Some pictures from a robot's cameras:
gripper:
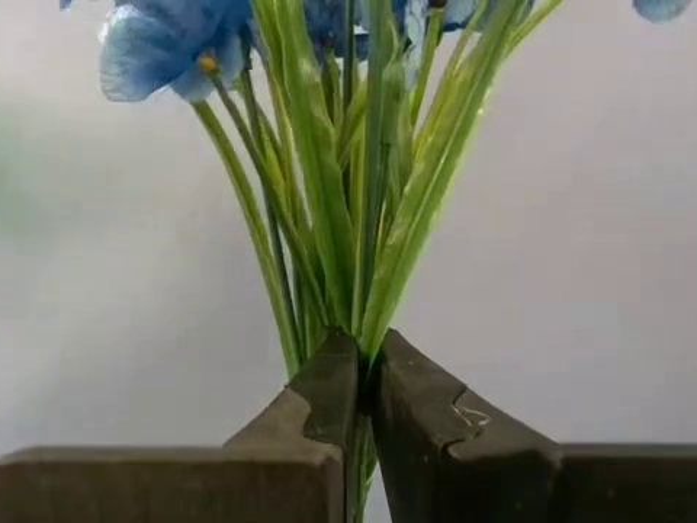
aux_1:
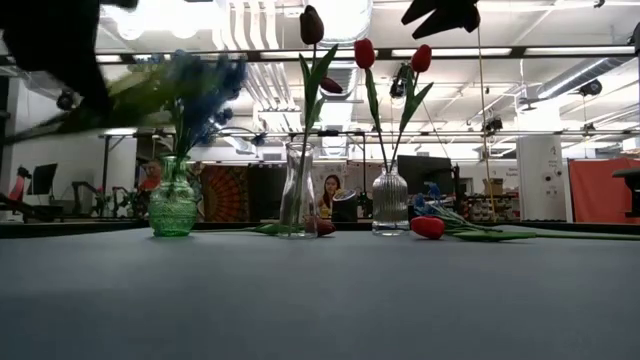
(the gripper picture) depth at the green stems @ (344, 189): 10.5 cm
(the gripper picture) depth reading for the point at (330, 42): 10.0 cm
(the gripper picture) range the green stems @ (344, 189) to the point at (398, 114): 2.0 cm
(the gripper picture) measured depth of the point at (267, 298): 22.8 cm
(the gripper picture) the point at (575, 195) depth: 25.1 cm
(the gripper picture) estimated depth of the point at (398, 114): 10.0 cm
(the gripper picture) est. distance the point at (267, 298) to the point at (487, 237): 11.4 cm
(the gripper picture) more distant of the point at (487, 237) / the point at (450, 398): The point at (487, 237)
